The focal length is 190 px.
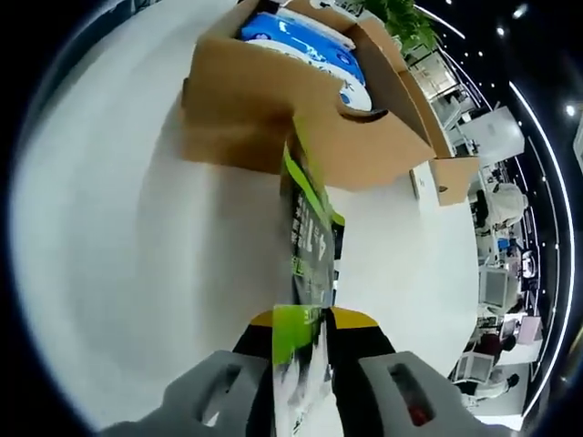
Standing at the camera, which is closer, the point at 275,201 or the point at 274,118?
the point at 274,118

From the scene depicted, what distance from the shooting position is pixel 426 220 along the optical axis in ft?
0.862

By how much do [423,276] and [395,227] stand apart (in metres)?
0.095

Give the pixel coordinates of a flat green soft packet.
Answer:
(308, 246)

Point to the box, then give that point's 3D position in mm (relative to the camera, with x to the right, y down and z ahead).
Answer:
(247,109), at (-27, -53, 77)

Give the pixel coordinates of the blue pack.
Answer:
(301, 41)

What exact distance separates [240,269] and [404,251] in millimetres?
188

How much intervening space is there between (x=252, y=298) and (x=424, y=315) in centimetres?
25.0

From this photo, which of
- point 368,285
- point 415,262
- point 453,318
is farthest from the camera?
point 453,318

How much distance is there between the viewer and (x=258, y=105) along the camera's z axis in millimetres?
75

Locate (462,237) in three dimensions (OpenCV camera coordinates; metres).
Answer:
(0.438, 0.042, 0.397)

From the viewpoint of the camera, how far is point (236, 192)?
0.123 meters

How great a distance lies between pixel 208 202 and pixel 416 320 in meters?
0.273

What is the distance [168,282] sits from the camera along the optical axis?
8.7 centimetres

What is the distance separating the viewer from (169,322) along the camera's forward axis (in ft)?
0.268

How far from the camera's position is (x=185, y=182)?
0.105 m

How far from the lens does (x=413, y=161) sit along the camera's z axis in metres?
0.129

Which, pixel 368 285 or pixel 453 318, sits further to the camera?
pixel 453 318

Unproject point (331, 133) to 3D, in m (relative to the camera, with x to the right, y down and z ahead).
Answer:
(0.015, -0.049, 0.099)

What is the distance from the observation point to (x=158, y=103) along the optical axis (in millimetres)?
98
